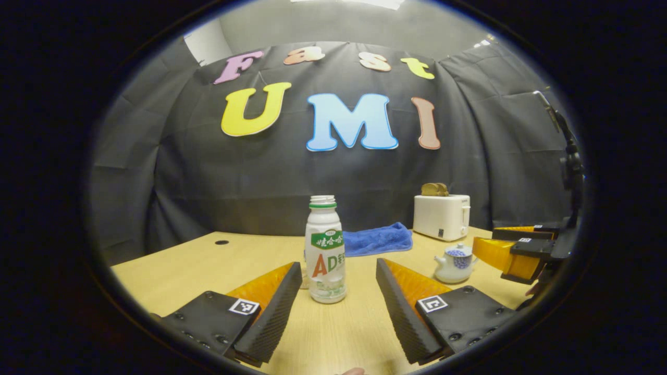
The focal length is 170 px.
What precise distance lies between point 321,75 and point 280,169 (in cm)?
54.9

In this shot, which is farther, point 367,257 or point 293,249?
point 293,249

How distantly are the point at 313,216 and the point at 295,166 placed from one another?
1.502 feet

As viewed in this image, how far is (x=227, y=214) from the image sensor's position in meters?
0.632

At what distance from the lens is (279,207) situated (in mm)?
652

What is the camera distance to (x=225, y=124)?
0.585 m

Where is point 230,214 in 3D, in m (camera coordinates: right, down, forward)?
(-0.476, 0.119, 0.634)

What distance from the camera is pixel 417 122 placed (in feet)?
2.245

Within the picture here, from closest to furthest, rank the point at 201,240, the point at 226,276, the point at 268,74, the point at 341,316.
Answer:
the point at 341,316
the point at 226,276
the point at 201,240
the point at 268,74

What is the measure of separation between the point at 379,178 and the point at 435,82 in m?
0.841

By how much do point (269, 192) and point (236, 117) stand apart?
424 mm

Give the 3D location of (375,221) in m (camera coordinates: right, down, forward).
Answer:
(0.166, 0.150, 0.697)

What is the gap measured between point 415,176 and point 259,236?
755mm

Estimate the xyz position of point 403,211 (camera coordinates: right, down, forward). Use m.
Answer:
(0.294, 0.103, 0.707)

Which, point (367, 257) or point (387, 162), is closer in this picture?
point (367, 257)

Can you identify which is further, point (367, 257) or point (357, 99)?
point (357, 99)

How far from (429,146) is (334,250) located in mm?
741

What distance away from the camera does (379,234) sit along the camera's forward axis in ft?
1.730

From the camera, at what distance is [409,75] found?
665 mm

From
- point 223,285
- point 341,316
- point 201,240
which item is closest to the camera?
point 341,316

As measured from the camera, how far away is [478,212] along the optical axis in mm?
666

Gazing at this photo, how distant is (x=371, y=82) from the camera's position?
0.646 meters

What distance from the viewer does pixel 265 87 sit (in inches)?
23.51
